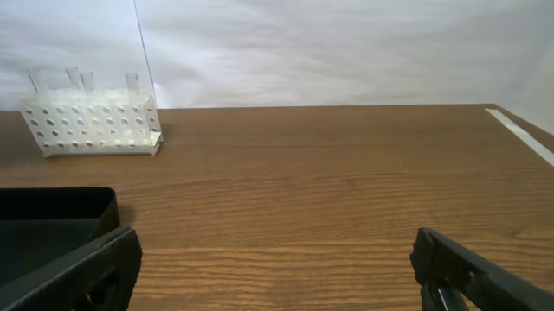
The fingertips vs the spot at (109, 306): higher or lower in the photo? Higher
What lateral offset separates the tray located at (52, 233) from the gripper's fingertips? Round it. 0.26 m left
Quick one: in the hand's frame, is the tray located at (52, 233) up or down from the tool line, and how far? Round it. 0.15 m down
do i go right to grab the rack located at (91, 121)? No
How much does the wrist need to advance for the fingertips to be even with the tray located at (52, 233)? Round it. About 0.16 m
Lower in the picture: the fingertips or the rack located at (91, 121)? The fingertips
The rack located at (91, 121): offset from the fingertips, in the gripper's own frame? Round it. 0.29 m left; 0.08 m down; 0.32 m forward
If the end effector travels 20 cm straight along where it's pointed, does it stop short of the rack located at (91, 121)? Yes
